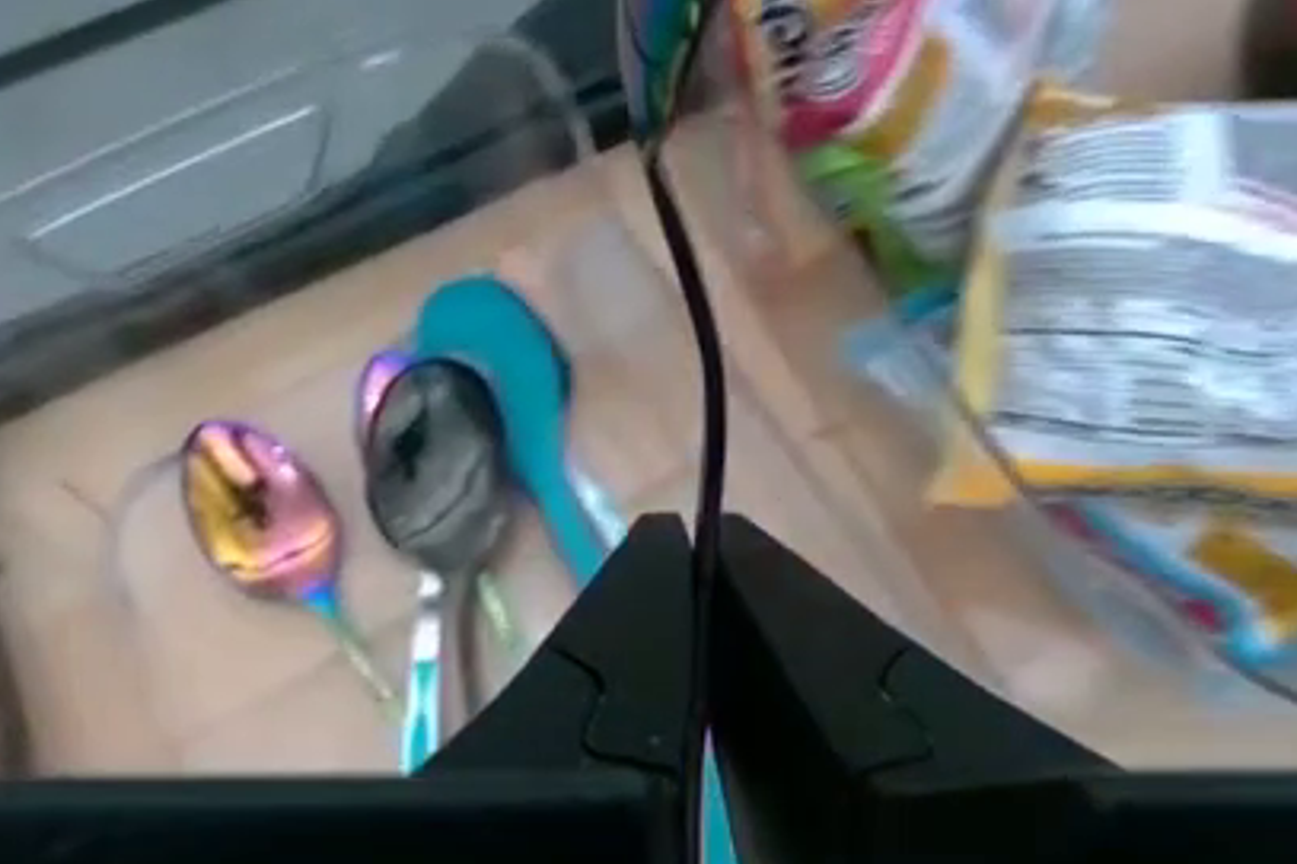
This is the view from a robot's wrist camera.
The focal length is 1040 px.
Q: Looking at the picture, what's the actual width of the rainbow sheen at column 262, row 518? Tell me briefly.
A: Around 4.0 centimetres, I'd say.
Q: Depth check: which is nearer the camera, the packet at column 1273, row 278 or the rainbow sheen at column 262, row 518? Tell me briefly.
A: I'd say the packet.
